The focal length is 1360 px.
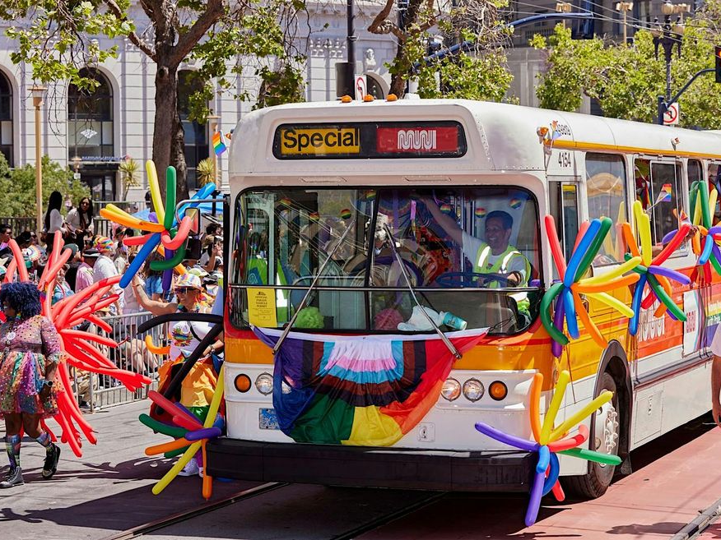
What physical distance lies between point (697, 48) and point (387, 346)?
49196mm

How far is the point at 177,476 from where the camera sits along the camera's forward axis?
36.9ft

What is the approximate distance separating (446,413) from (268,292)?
1445mm

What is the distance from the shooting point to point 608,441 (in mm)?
9808

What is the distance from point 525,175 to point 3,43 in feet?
147

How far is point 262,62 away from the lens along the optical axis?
40.3 m

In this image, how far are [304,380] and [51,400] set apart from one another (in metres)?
2.69

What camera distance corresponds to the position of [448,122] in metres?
8.66

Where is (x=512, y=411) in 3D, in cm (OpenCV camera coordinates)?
(95, 88, 847)

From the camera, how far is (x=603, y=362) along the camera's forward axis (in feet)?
31.8

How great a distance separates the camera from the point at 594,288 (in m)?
8.70

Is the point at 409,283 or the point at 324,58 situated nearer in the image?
the point at 409,283

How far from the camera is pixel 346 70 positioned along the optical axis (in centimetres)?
2129

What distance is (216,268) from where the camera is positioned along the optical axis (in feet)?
55.9

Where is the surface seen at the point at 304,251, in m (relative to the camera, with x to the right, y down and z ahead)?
(-0.37, -0.12, 8.95)

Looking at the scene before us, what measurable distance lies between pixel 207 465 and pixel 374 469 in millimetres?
1224

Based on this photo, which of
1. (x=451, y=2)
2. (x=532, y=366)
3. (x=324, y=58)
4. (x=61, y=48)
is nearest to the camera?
(x=532, y=366)

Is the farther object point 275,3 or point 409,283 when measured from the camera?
point 275,3

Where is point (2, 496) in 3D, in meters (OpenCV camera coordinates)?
(-2.73, 1.73, 10.44)

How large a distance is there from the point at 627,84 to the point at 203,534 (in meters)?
44.6

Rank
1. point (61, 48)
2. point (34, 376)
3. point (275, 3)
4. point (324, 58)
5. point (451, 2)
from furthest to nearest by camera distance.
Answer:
point (324, 58) > point (451, 2) > point (275, 3) > point (61, 48) > point (34, 376)

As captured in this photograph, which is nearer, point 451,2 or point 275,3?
point 275,3

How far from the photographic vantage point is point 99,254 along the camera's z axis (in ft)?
55.0
